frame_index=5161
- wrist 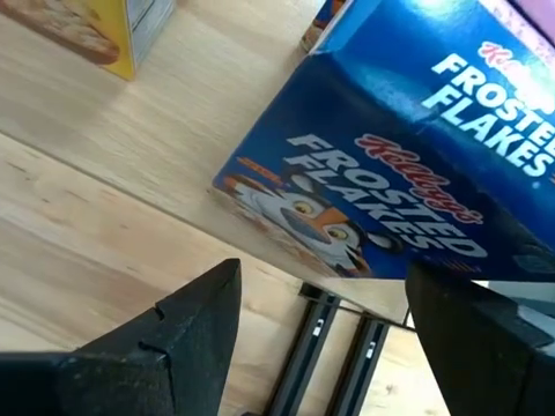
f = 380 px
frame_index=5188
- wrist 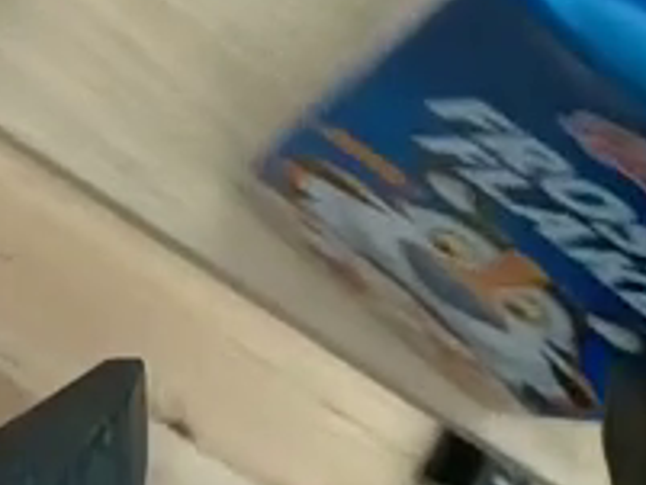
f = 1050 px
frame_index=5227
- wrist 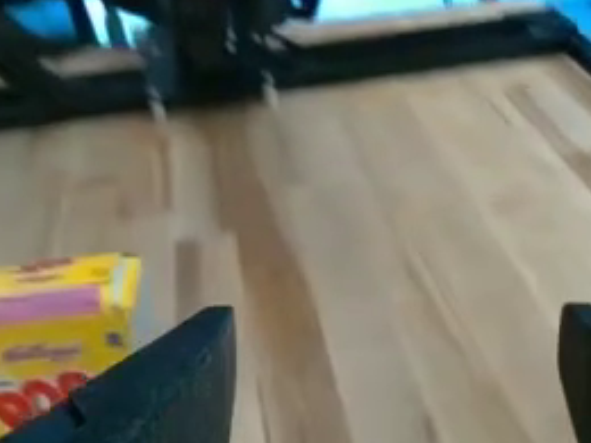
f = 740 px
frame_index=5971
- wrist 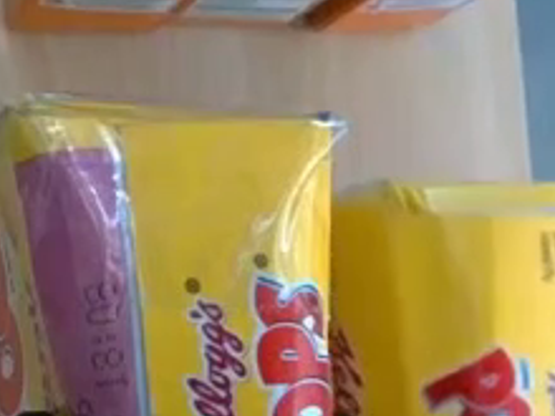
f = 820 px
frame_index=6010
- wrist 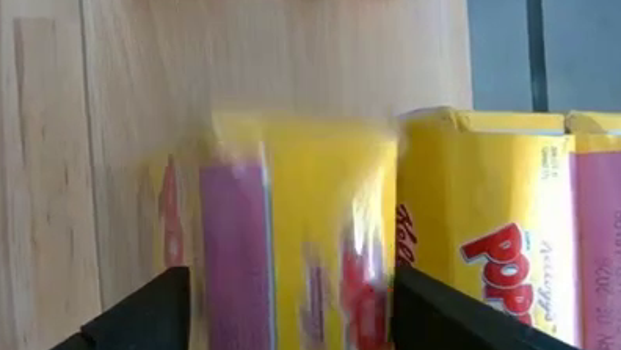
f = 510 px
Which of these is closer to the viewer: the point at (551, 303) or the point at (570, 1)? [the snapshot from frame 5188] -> The point at (570, 1).
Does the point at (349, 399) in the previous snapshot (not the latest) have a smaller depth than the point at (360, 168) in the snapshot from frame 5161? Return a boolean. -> False
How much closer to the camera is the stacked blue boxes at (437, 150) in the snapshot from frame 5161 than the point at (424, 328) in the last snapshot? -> 1.2 inches.
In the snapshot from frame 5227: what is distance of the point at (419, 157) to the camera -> Approx. 24.0 inches.
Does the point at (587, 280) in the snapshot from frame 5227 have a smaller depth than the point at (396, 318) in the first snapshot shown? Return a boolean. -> False
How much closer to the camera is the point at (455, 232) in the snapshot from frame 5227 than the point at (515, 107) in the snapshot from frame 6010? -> 48.3 inches.
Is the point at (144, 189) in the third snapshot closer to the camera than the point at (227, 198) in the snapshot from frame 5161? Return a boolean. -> False
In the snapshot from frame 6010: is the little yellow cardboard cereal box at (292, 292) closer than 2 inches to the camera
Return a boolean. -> False
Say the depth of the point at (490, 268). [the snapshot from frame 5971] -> Approx. 4.9 inches.
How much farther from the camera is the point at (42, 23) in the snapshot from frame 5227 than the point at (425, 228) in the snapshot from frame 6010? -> 36.0 inches.
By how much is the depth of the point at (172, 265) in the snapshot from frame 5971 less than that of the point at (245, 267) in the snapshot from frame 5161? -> 9.4 inches.
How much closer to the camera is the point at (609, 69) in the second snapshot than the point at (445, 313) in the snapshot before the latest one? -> 1.3 inches.
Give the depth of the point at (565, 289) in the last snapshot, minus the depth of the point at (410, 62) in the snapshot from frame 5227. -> -24.1 inches.
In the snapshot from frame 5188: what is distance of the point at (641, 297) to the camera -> Approx. 5.0 inches.
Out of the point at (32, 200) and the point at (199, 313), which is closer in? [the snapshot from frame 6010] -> The point at (199, 313).
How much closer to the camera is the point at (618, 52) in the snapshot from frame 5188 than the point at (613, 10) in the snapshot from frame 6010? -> 75.0 inches.
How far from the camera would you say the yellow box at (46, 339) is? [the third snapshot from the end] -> Approx. 11.9 inches.
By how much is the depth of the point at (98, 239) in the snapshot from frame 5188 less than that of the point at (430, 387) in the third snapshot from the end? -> 2.4 inches.
